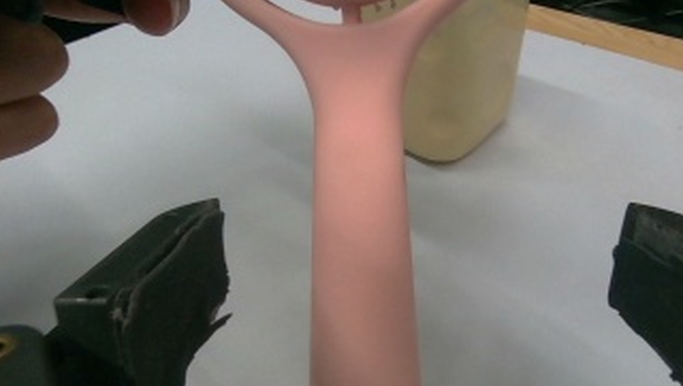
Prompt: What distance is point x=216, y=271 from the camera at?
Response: The distance from the camera to point x=216, y=271 is 88 mm.

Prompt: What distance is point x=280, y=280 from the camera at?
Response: The distance from the camera to point x=280, y=280 is 235 mm.

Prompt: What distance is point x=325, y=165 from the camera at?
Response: The distance from the camera to point x=325, y=165 is 106 mm.

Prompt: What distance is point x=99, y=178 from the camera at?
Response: The distance from the camera to point x=99, y=178 is 313 mm.

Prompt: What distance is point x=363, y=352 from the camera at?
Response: The distance from the camera to point x=363, y=352 is 97 mm.

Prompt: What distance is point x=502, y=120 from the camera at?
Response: The distance from the camera to point x=502, y=120 is 308 mm.

